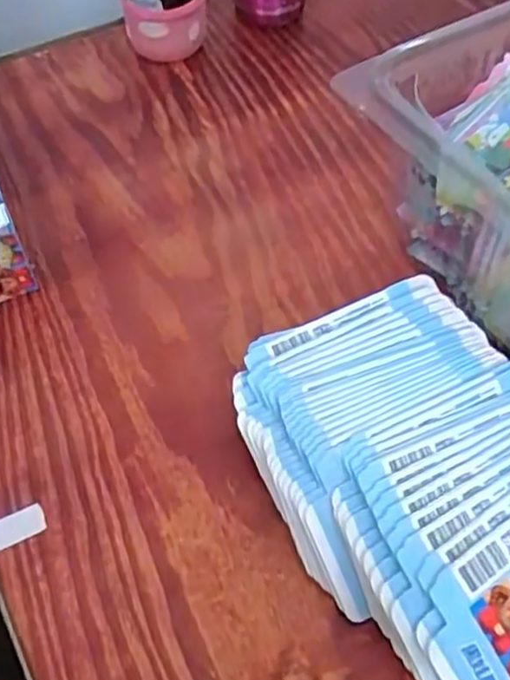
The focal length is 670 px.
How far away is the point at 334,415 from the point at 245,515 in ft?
0.250

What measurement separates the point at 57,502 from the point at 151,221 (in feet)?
0.757

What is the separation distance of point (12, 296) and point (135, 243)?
95 millimetres

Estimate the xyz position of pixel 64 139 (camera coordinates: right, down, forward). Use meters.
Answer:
(-0.164, -0.172, 0.568)

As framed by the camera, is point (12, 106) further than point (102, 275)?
Yes

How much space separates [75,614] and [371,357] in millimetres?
213

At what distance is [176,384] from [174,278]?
8.6cm

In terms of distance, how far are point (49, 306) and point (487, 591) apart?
0.319 m

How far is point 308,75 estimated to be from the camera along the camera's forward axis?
2.050ft

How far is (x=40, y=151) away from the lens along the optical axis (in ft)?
1.846

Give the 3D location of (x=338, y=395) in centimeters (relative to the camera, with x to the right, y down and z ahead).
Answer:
(4.6, 3.1, 37.6)

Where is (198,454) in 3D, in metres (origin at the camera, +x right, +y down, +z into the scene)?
(-0.034, 0.068, 0.400)

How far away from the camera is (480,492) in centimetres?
34.0

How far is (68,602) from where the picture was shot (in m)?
0.351

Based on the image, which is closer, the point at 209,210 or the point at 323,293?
the point at 323,293

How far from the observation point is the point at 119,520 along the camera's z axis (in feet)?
1.233

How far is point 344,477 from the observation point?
34.7cm

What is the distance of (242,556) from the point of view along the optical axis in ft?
1.193

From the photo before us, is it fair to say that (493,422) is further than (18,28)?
No

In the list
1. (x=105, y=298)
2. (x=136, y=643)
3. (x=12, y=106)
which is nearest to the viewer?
(x=136, y=643)

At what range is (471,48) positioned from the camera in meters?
0.420

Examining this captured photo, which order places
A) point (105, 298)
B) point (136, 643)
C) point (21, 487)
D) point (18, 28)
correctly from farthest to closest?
point (18, 28)
point (105, 298)
point (21, 487)
point (136, 643)

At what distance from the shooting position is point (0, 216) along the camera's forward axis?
41.7cm
